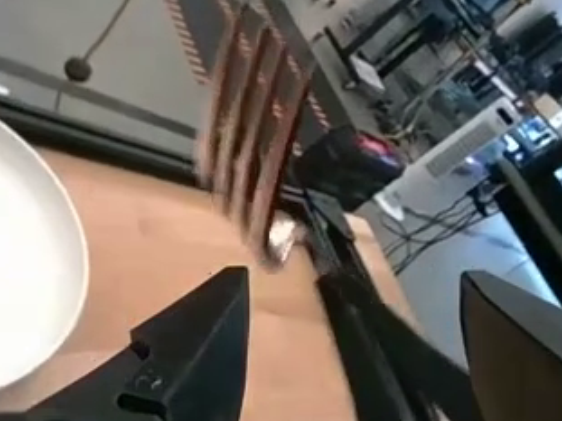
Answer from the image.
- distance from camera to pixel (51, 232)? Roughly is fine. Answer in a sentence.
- The estimated depth of pixel (51, 232) from the camera is 370 mm.
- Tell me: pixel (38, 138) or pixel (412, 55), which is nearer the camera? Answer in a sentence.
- In this photo, of pixel (38, 138) and pixel (412, 55), the one closer to the camera is pixel (38, 138).
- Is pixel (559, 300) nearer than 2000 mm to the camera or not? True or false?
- True
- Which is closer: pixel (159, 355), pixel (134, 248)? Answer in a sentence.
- Of pixel (159, 355) and pixel (134, 248), the lower depth value goes to pixel (159, 355).
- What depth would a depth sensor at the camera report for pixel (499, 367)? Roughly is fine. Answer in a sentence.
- The distance from the camera to pixel (499, 367) comes out to 85 mm.
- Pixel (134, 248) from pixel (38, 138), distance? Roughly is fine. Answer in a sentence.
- The distance separating pixel (134, 248) and pixel (38, 138) is roughly 106 mm.
